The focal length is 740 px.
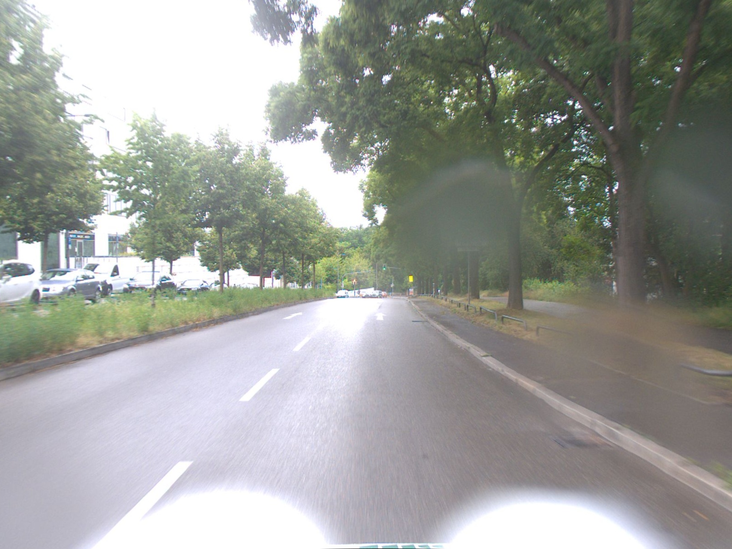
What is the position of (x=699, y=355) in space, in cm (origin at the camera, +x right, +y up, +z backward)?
(484, -111, -1063)

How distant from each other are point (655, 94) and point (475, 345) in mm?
5692

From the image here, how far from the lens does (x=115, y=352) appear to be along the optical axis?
1433 cm

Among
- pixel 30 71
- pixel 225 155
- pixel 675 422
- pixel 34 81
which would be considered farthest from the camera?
pixel 225 155

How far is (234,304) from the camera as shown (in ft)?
86.4

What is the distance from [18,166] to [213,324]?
9.86 meters

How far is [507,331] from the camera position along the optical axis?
59.4 ft

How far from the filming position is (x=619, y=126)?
481 inches

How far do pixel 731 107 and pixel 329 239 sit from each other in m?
40.6

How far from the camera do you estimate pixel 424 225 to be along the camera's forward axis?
46.9 meters

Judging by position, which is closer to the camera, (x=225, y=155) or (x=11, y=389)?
(x=11, y=389)

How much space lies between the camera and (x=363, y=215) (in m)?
45.4

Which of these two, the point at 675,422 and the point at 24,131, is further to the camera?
the point at 24,131

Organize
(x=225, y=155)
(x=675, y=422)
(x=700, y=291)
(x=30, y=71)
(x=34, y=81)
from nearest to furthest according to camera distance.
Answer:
(x=675, y=422) < (x=34, y=81) < (x=30, y=71) < (x=700, y=291) < (x=225, y=155)

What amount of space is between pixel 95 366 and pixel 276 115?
1149cm

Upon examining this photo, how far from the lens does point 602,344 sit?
12.2 metres

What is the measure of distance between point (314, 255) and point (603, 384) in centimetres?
4631

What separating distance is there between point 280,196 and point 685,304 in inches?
858

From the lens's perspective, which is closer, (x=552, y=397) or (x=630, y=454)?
(x=630, y=454)

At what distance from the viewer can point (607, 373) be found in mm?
10298

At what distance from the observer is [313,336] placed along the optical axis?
60.2 ft

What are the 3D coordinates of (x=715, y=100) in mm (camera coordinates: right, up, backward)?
(8871, 4206, -18550)

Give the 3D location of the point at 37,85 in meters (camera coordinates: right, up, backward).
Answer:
(-5.55, 3.05, -12.56)
